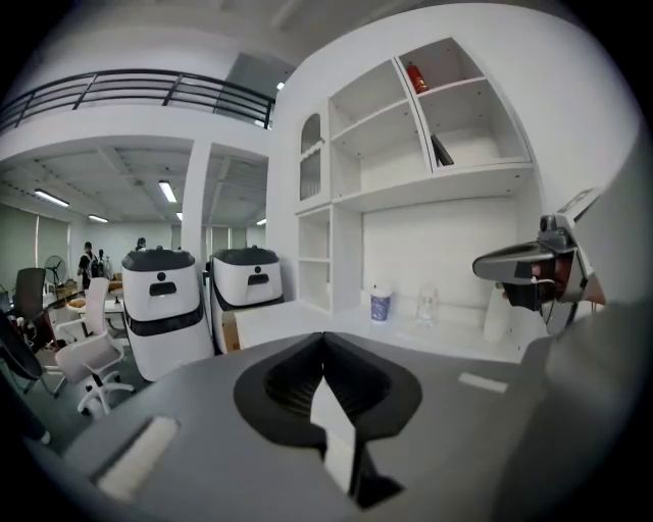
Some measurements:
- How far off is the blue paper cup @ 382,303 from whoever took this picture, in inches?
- That's 22.2 in.
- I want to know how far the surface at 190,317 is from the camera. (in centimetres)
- Approximately 81.3 cm.
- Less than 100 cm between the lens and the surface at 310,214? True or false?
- True.
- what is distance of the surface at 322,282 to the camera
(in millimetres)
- 993 mm, roughly.
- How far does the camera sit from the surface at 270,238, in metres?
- I'd estimate 1.790 m.
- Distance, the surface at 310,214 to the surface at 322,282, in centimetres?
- The distance is about 44.7 cm.
